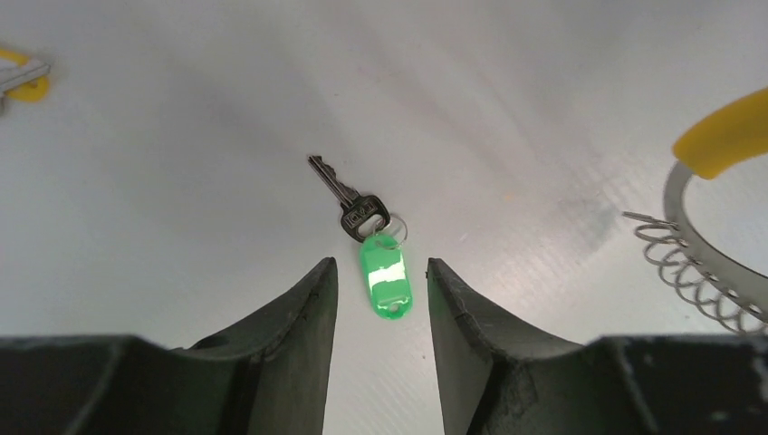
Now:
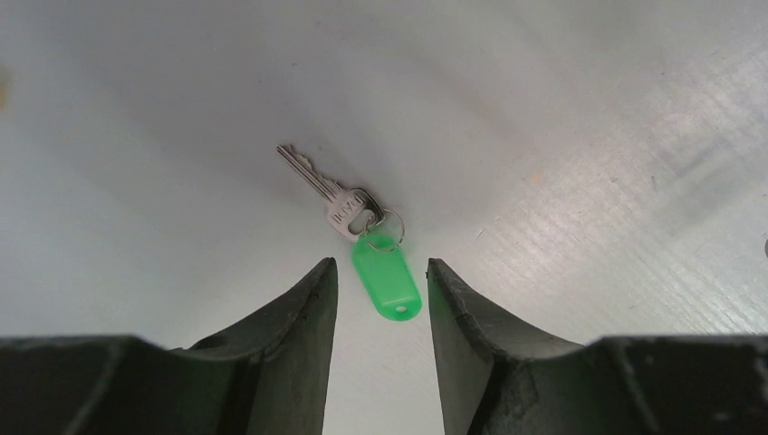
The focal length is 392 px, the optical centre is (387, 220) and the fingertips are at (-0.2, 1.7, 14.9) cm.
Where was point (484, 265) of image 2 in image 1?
[466, 268]
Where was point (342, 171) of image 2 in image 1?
[360, 182]
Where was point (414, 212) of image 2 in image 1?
[414, 218]
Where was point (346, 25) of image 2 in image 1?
[381, 72]
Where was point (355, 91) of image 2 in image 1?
[381, 119]
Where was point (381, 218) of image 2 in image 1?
[388, 223]
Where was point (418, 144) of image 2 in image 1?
[425, 163]
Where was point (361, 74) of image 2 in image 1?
[388, 108]
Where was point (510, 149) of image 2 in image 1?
[491, 172]
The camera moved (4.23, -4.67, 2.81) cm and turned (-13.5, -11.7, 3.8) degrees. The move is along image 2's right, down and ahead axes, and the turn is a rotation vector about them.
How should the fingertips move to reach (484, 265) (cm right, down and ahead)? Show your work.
Same point in image 1: (466, 268)
Lens distortion: small
Without the rotation = (466, 268) rotated by (13.5, 11.7, -3.8) degrees = (555, 167)
Disparity in y = 167 − 265 = -98 px
Pixels from centre = 167 − 220 = -53 px
Depth = (focal length × move down − pixels from centre × move ahead) / disparity = (392 × (-4.67) − (-53) × 2.81) / (-98) = (-1830.64 − (-148.93)) / (-98) = -1681.71 / (-98) = 17.2 cm
Right of the camera = (x − centre x) × depth / focal length = (484 − 387) × 17.2 / 392 = 4.3 cm
Down from the camera = (y − centre y) × depth / focal length = (265 − 220) × 17.2 / 392 = 2.0 cm
Offset = (right, down, depth) − fingertips = (4.3, 2.0, 17.2) − (-0.2, 1.7, 14.9) = (4.5, 0.3, 2.3) cm
Between the fingers? no
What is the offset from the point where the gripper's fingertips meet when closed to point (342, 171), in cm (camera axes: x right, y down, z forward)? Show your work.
Same point in image 1: (360, 182)
Lens distortion: small
Without the rotation = (360, 182) rotated by (13.5, 11.7, -3.8) degrees = (436, 83)
Disparity in x = 436 − 342 = 94 px
Pixels from centre = 436 − 387 = 49 px
Depth = (focal length × move right − pixels from centre × move ahead) / disparity = (392 × 4.23 − 49 × 2.81) / 94 = (1658.16 − 137.69) / 94 = 1520.47 / 94 = 16.2 cm
Right of the camera = (x − centre x) × depth / focal length = (342 − 387) × 16.2 / 392 = -1.9 cm
Down from the camera = (y − centre y) × depth / focal length = (171 − 220) × 16.2 / 392 = -2.0 cm
Offset = (right, down, depth) − fingertips = (-1.9, -2.0, 16.2) − (-0.2, 1.7, 14.9) = (-1.7, -3.7, 1.3) cm
Between the fingers? no
